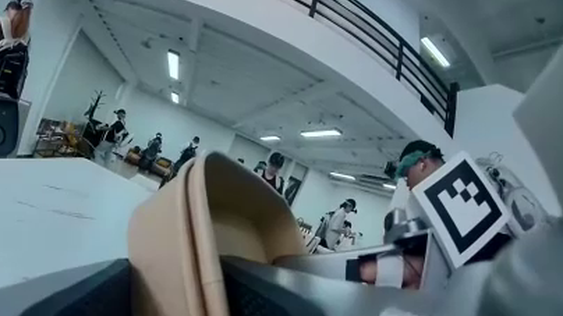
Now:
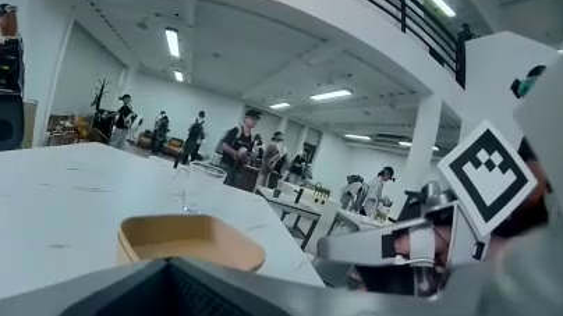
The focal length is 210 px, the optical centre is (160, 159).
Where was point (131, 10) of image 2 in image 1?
[138, 27]
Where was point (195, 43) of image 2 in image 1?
[195, 69]
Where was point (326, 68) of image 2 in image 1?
[319, 108]
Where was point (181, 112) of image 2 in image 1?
[173, 133]
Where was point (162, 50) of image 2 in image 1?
[162, 71]
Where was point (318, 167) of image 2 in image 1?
[301, 202]
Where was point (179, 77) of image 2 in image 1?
[175, 98]
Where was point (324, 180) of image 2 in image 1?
[306, 215]
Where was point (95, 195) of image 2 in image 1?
[73, 221]
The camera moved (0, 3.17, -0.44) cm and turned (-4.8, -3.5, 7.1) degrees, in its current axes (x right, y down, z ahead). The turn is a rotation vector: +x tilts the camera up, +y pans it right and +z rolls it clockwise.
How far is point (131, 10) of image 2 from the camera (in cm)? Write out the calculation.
In image 1: (138, 27)
Lens distortion: too large to triangulate
Depth ≈ 323.4 cm
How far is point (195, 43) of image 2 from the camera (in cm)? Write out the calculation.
In image 1: (195, 69)
Lens distortion: too large to triangulate
Depth ≈ 392.6 cm
